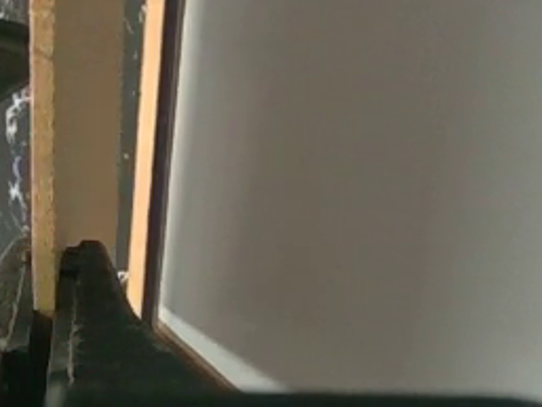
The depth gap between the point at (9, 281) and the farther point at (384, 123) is 248 mm.
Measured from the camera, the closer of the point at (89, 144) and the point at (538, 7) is the point at (89, 144).
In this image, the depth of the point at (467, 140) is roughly 336 mm.
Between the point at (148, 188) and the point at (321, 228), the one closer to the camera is the point at (321, 228).
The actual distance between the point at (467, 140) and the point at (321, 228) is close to 88 mm.
